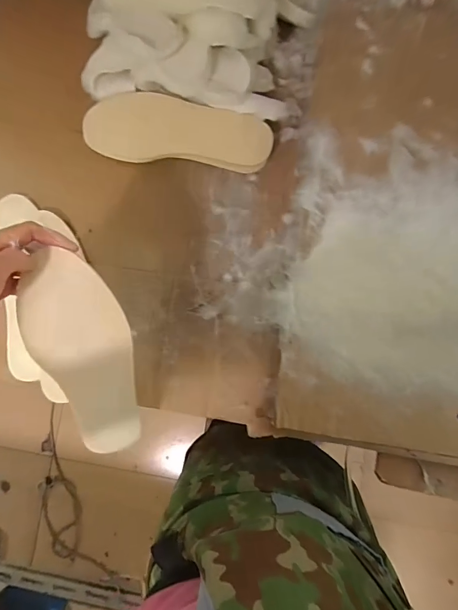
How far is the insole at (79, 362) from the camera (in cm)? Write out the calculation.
Endpoints: (32, 267), (138, 437)
True size ≈ 22.2 cm
Size in pixels = √((138 - 32)² + (437 - 267)²) = 200 px
Focal length ≈ 360 px
Depth = focal length · true size / size in pixels = 360 · 22.2 / 200 = 40.0 cm
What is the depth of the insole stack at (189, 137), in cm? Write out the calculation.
Endpoints: (82, 122), (273, 140)
True size ≈ 27.9 cm
Size in pixels = √((273 - 82)² + (140 - 122)²) = 192 px
Depth = focal length · true size / size in pixels = 360 · 27.9 / 192 = 52.3 cm
